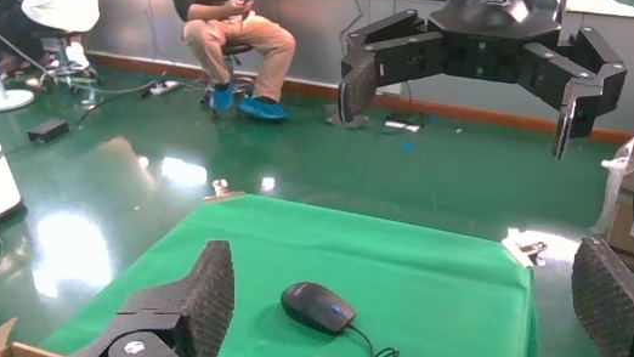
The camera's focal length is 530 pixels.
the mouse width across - 5.4 cm.
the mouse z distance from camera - 69.6 cm.
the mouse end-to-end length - 9.7 cm.
